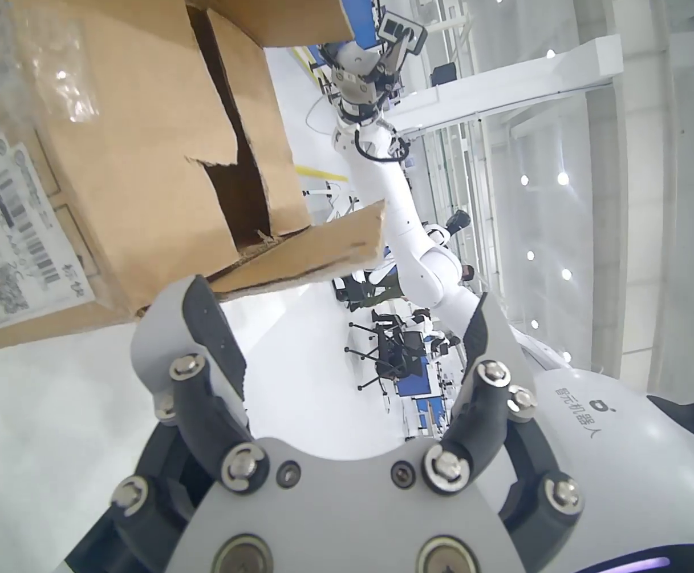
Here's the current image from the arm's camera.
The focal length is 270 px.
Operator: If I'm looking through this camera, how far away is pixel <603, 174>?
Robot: 5.27 m
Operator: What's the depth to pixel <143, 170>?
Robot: 0.14 m
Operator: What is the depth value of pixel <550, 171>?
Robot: 6.01 m
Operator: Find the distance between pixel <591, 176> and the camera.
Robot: 5.43 m
